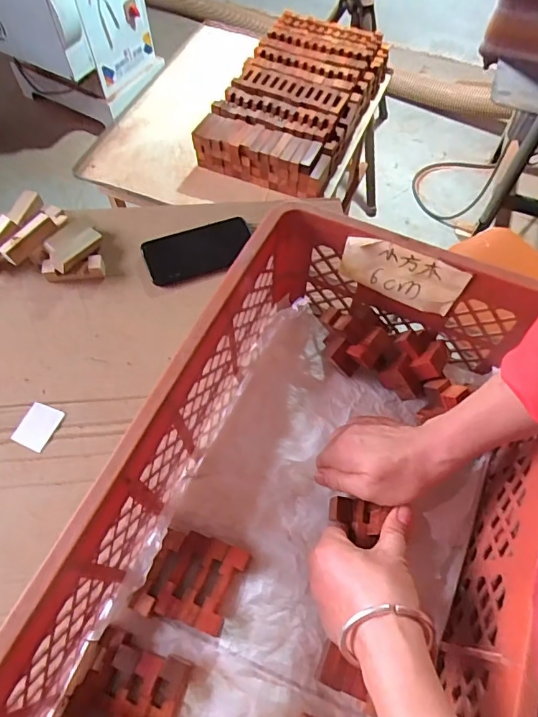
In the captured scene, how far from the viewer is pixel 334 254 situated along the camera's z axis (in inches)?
20.61

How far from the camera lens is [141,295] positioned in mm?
655

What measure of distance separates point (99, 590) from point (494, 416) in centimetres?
36.2

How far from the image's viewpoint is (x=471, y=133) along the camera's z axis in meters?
2.03

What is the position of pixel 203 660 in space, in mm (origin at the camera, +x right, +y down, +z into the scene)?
(-60, 280, 438)

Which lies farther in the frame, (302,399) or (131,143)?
(131,143)

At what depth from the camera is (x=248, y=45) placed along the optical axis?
1215 millimetres

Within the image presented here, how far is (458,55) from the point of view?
2.27m

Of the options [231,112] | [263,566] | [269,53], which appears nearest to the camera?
[263,566]

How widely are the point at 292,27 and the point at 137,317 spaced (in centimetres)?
98.0

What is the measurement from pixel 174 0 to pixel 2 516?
2226 mm

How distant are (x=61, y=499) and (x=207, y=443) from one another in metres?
0.18

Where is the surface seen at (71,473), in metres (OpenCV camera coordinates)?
(-0.228, 0.134, 0.546)

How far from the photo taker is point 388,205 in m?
1.81

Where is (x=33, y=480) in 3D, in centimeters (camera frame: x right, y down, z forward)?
(-27.1, 14.1, 54.4)

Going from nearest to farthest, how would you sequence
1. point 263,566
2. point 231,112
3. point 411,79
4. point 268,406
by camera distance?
1. point 263,566
2. point 268,406
3. point 231,112
4. point 411,79

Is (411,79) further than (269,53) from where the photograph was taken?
Yes

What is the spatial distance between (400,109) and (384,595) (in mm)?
2240

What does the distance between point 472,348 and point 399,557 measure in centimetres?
27.8

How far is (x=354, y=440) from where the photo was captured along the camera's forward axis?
44.9cm

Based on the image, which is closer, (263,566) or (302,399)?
(263,566)

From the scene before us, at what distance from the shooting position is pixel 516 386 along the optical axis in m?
0.37

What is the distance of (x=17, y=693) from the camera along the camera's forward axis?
0.34 meters
